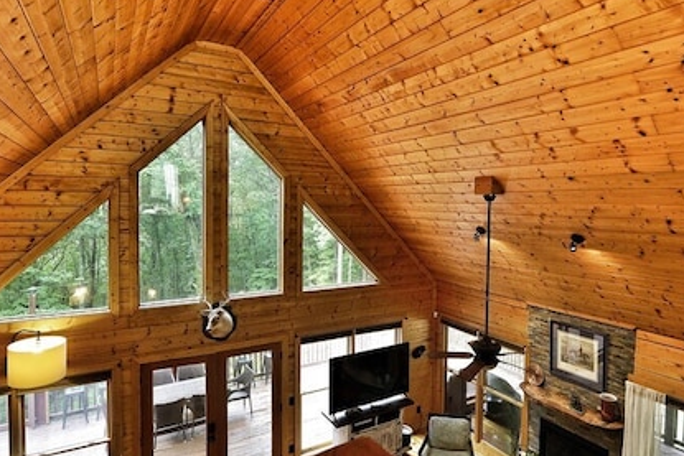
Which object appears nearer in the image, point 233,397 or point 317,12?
point 317,12

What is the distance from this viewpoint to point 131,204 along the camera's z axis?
5.49m

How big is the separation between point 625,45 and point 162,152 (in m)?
4.71

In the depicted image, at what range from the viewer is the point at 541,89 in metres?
3.01

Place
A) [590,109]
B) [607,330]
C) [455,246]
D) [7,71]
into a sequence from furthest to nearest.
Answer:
[455,246], [607,330], [590,109], [7,71]

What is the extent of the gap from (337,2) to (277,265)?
377cm

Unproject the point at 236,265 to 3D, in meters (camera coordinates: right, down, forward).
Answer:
(-1.24, 0.44, 6.11)

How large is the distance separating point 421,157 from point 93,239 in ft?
11.5

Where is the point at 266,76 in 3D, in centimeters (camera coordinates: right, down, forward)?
(-83, -171, 557)

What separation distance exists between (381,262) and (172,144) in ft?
10.3

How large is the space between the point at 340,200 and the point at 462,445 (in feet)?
11.5

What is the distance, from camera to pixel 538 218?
4498 mm

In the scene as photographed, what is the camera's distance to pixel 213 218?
5.89 meters

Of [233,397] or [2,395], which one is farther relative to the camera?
[233,397]

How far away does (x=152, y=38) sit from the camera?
12.7ft

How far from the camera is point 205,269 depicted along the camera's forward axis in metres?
5.91

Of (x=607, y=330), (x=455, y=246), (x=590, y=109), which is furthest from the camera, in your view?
(x=455, y=246)

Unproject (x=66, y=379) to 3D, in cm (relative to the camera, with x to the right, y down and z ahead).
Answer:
(-275, 152, 537)

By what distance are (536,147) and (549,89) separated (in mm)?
694

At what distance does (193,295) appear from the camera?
592cm

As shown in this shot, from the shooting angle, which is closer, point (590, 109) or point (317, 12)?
point (590, 109)

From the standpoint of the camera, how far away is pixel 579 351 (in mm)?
5512

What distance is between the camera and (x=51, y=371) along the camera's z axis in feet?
14.7
